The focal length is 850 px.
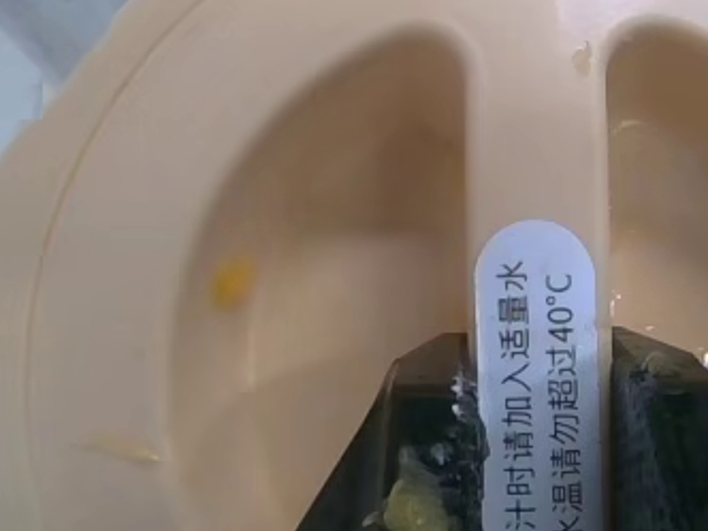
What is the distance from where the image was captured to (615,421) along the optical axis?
0.274ft

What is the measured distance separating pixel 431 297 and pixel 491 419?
0.029 meters

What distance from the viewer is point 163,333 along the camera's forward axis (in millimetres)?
105

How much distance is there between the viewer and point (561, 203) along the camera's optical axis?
0.092 m

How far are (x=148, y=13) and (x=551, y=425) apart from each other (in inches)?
2.82

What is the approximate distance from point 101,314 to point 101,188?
16 mm

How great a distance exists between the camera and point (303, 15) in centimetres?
10.7

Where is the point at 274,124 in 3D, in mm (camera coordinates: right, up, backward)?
(-10, 18, -107)

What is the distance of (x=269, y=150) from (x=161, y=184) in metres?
0.014

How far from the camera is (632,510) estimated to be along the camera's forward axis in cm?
7.6

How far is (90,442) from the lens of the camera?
0.338ft

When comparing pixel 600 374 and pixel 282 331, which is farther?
pixel 282 331

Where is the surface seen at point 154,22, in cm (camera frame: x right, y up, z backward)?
(-2.5, 3.1, -11.0)

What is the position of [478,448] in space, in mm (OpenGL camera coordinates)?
(12, -18, -81)

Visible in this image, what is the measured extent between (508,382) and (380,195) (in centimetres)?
3.9

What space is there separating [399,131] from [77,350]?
0.049 m

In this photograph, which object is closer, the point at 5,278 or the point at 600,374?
the point at 600,374

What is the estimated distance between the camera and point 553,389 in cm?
8.6

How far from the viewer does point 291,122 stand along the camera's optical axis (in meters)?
0.108

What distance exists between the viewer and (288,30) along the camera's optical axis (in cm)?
10.7
